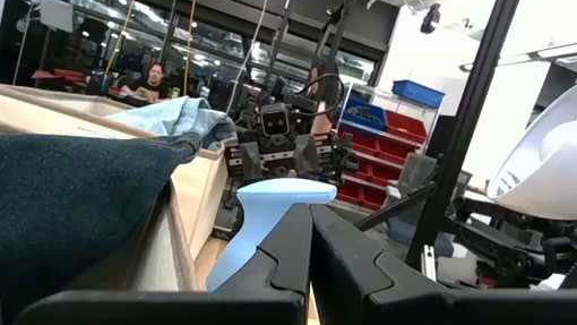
Check whether the distance from the camera to the spot at 470,104 exceeds 0.33 m.
1. Yes 2. No
1.
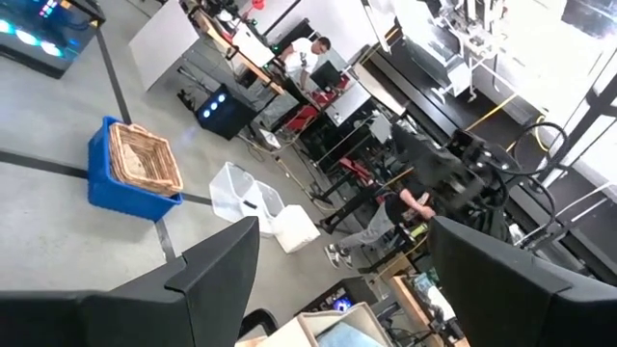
Check whether the distance from the camera to the spot at 141,86 exceeds 1 m.
1. No 2. Yes
2.
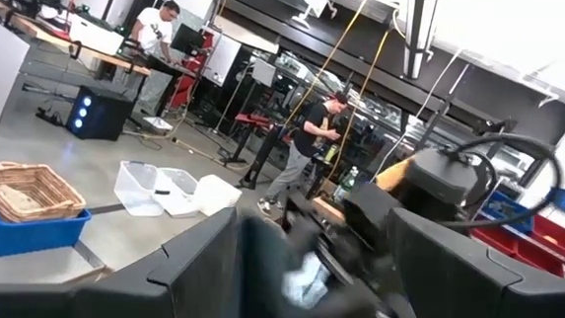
Check whether the distance from the camera to the spot at 40,160 exceeds 2 m.
1. Yes 2. No
1.
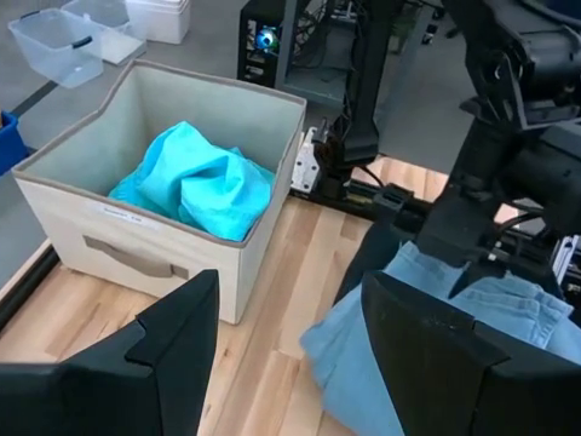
Check whether the distance from the camera to the spot at 42,291 exceeds 0.69 m.
1. No 2. Yes
1.
